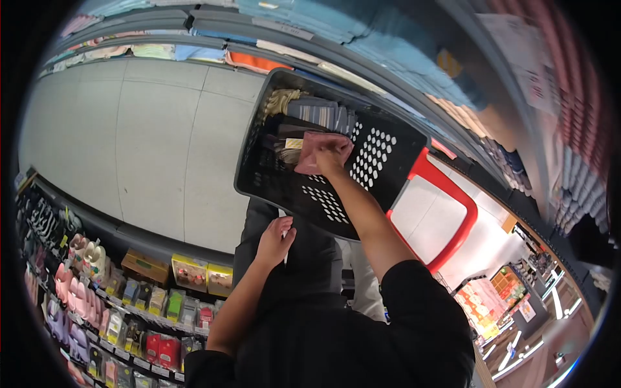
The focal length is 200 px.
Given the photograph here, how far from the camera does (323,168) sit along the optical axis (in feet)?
1.898

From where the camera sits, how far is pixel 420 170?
48.0cm

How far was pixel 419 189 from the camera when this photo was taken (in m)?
1.465

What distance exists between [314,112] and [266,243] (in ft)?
1.757

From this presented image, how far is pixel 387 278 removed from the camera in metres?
0.289

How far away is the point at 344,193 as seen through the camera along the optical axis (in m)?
0.483

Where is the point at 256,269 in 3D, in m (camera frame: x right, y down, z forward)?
(-0.132, 0.150, 0.388)

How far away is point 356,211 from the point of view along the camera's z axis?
42.6 cm

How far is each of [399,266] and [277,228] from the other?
280 millimetres

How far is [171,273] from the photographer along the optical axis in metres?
1.214

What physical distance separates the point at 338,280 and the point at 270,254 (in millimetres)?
281

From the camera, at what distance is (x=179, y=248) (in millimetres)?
1429

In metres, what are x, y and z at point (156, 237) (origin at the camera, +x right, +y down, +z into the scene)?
(-1.435, 0.344, 1.297)

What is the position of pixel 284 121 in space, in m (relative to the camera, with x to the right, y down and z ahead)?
(-0.134, -0.305, 0.733)

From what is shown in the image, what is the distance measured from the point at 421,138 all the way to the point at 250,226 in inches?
24.31

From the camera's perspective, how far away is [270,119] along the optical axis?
773 mm

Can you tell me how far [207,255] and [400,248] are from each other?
1.795m

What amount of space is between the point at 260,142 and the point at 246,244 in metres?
0.477
